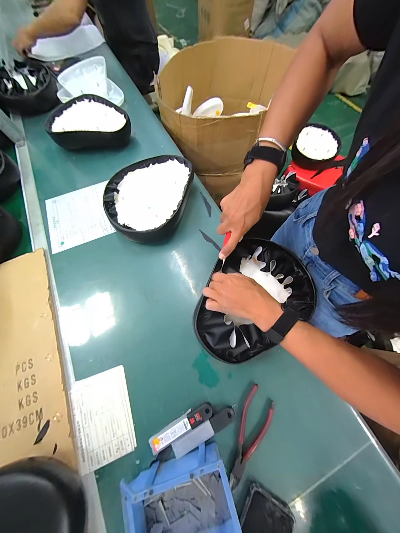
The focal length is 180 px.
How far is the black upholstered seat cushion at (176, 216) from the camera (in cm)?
50.8
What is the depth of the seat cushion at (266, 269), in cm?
36.9
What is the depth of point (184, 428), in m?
0.33
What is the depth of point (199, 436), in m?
0.33
